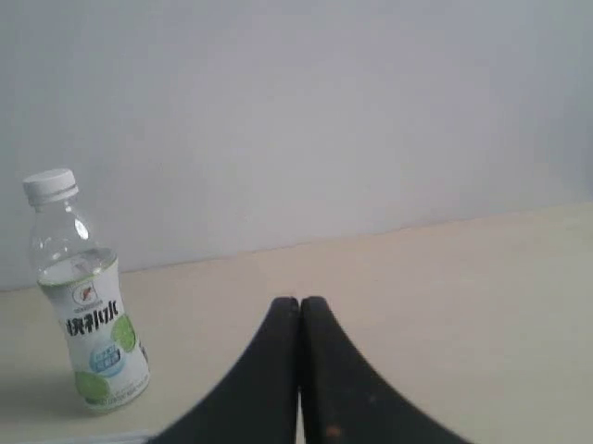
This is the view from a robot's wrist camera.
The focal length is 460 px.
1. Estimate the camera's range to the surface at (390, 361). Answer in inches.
17.5 in.
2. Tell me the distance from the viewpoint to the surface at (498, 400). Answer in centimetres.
38.3 cm.
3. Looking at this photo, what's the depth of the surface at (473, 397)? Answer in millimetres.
390 mm.
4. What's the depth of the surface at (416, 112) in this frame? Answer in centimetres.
66.1 cm.
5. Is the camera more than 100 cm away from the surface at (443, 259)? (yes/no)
No.
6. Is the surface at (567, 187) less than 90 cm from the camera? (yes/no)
Yes.
